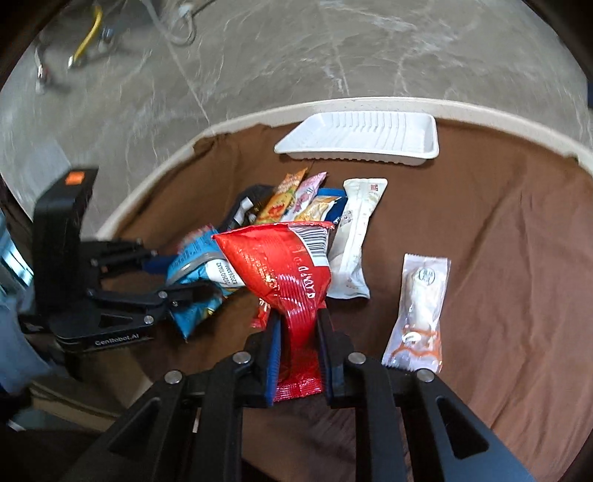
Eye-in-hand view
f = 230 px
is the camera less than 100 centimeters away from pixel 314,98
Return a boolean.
true
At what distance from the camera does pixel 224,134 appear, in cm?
It's about 64.8 centimeters away.
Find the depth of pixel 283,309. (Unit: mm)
About 103 millimeters from the camera.
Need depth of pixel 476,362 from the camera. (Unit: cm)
Roughly 12.4 centimeters from the viewpoint.
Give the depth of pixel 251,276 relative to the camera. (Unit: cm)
Close to 10.5 centimeters.
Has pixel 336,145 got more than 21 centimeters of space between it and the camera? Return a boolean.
true
